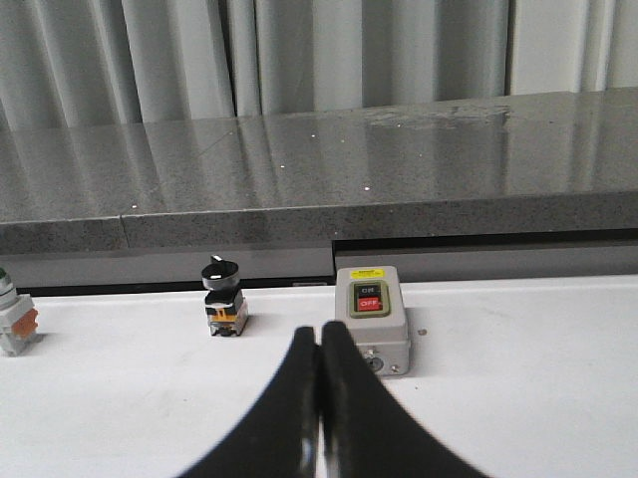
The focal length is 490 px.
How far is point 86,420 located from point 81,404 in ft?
0.073

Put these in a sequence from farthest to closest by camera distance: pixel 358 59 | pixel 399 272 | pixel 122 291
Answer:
pixel 358 59 > pixel 122 291 > pixel 399 272

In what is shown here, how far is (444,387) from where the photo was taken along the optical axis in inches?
14.95

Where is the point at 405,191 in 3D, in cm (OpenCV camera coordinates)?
(9.5, -3.8, 52.4)

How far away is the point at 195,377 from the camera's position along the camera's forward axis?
418mm

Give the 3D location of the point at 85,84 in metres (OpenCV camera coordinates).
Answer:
(-0.532, -0.331, 1.143)

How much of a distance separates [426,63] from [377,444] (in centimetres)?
108.7

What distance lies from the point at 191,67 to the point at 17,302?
0.740 meters

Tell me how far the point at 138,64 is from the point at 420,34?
610 mm

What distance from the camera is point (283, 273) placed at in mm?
552

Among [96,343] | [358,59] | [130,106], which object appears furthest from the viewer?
[130,106]

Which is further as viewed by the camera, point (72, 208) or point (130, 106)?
point (130, 106)

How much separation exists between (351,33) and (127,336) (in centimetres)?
80.2

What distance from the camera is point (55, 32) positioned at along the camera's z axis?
3.531 feet

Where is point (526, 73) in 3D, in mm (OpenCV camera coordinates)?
(439, -321, 1031)

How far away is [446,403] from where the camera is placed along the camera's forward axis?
1.195 feet

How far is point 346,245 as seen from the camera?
53.0 cm

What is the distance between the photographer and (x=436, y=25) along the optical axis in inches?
39.94

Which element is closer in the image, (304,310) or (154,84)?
(304,310)

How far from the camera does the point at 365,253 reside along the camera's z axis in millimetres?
529

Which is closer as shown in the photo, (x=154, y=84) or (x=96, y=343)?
(x=96, y=343)

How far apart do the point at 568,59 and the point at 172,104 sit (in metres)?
0.856

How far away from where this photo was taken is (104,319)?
0.517m
